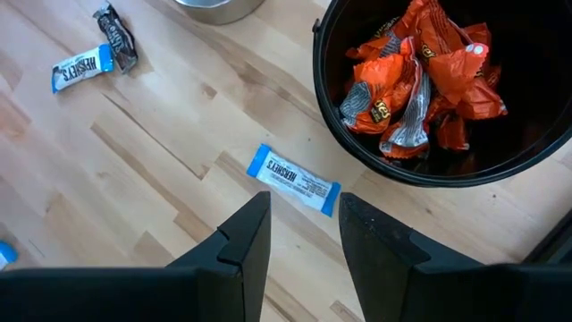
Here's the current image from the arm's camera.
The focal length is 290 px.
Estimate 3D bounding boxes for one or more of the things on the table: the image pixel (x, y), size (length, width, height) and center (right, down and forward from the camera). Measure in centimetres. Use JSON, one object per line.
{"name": "white blue candy bar", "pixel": [92, 63], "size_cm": [8.6, 3.0, 1.5], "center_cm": [-23.9, -10.7, 34.0]}

